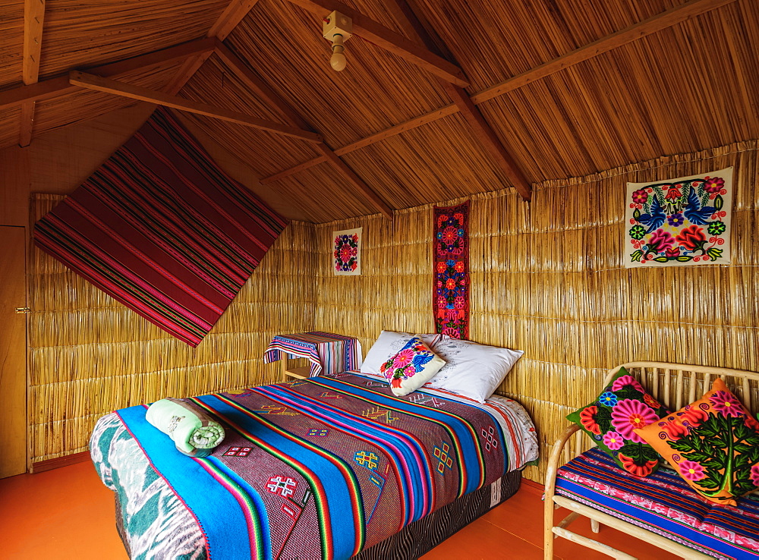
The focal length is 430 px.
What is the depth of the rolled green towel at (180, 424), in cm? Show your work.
Endpoints: (152, 403), (211, 452)
True span ≈ 37.2 cm
Span in the image = √((211 - 152)² + (452 - 403)²) = 77 px
Depth = focal length × true span / span in the image = 430 × 37.2 / 77 = 207.7 cm
